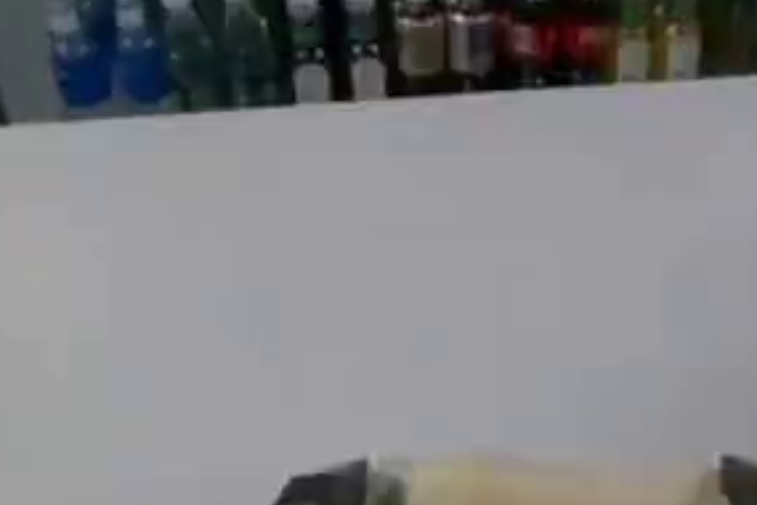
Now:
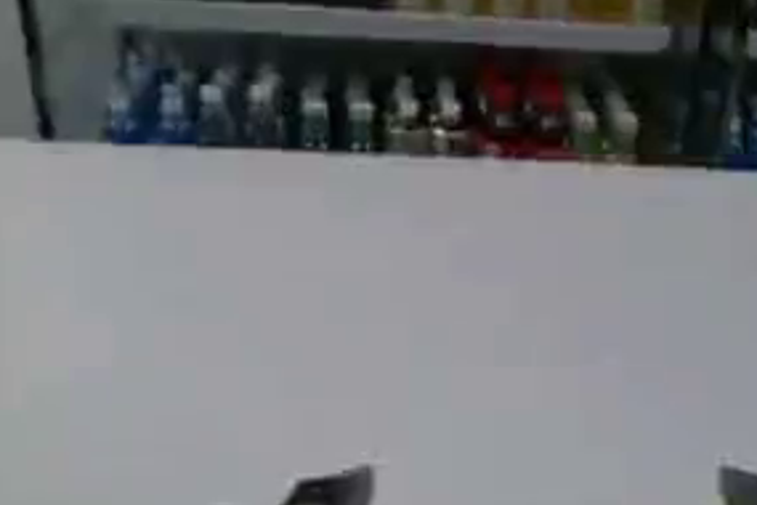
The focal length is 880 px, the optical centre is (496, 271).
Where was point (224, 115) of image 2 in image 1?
[194, 26]
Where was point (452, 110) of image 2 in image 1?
out of view
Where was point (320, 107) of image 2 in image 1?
[309, 1]
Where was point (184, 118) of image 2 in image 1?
[147, 33]
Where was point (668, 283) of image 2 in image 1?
out of view
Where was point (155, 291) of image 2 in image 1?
out of view
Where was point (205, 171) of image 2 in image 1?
[109, 161]
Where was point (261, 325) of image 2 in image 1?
out of view
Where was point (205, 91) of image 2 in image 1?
out of view
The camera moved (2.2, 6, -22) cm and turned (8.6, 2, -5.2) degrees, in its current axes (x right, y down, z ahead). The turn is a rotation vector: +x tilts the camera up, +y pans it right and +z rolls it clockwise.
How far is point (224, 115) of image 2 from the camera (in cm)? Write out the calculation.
Same point in image 1: (194, 26)
Lens distortion: small
Corrected for the turn = (194, 26) rotated by (-8.6, -2, 5.2) degrees = (187, 135)
Parallax in x = 187 - 224 = -37 px
Pixels from centre = 187 - 496 = -309 px
Depth = (focal length * move right - pixels from centre * move ahead) / parallax = (880 * 2.2 - (-309) * (-22)) / (-37) = (1936 - 6798) / (-37) = -4862 / (-37) = 131.4 cm
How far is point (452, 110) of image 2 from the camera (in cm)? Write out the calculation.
Same point in image 1: out of view, so can't triangulate
Estimated depth ~ 139.1 cm
